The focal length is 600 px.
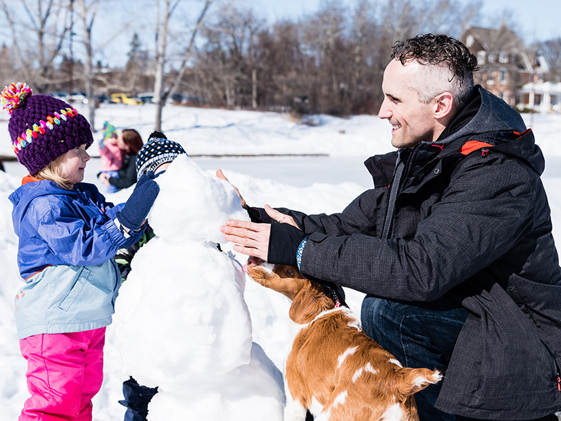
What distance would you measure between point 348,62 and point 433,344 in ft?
147

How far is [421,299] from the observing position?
226 cm

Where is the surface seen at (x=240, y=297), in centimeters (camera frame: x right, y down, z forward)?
(-16, 35, 237)

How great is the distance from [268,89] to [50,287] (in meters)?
44.8

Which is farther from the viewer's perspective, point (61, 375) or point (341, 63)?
point (341, 63)

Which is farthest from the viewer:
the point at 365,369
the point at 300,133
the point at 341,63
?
the point at 341,63

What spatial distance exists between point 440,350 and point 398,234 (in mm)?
513

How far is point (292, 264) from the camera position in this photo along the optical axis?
235 centimetres

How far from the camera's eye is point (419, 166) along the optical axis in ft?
8.50

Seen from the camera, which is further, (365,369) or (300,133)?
(300,133)

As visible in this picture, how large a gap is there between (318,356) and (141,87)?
31.8m

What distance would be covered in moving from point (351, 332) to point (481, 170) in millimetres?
777

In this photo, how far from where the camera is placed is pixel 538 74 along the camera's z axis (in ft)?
217

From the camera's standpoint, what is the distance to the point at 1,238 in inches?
211

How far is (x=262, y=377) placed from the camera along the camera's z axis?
249 cm

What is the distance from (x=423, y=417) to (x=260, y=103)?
45282 mm

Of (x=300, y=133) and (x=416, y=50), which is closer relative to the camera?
(x=416, y=50)

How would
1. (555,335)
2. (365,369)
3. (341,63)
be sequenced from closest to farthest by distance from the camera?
(365,369) → (555,335) → (341,63)

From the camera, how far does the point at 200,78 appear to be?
29.6m

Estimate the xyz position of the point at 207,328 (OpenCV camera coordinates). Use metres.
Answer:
(-0.27, 0.44, 2.24)

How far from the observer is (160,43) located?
87.1 feet

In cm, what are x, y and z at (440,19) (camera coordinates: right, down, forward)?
(1127, -1357, 4488)

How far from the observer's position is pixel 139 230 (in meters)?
2.56
